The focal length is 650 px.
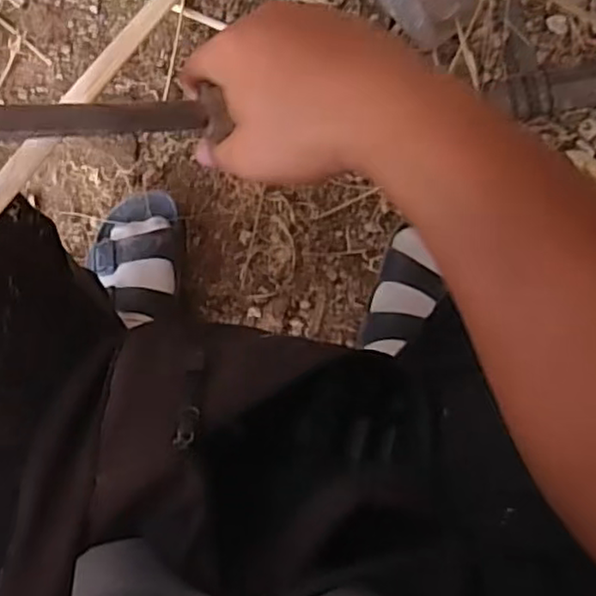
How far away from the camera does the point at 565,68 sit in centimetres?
76.0

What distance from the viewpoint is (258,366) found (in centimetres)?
35.5

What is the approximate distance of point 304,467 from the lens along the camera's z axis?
0.37 meters

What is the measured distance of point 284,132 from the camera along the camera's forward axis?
0.29 meters

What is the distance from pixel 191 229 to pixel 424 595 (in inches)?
19.79

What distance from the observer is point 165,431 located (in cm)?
31.4

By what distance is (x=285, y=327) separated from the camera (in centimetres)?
76.5

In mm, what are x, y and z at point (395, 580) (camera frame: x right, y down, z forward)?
(45, 137, 370)

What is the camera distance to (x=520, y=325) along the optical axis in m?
0.27

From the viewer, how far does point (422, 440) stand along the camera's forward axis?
14.91 inches

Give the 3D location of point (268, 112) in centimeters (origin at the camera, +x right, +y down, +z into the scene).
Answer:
(-1.4, -8.6, 29.1)

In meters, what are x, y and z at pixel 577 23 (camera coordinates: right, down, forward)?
(0.321, -0.325, 0.770)

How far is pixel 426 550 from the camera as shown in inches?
14.46

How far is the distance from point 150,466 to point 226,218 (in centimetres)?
51.0
